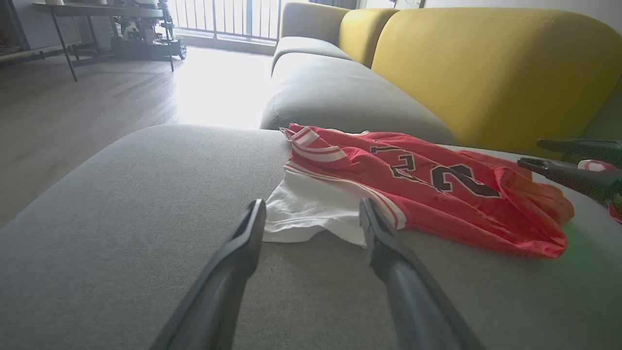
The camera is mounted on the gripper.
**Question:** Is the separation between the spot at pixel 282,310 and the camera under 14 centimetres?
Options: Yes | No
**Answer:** No

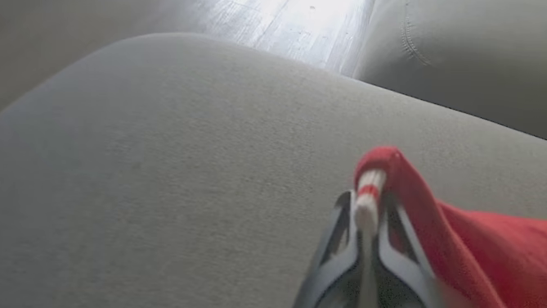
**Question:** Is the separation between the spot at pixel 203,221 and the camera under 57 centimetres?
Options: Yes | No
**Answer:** Yes

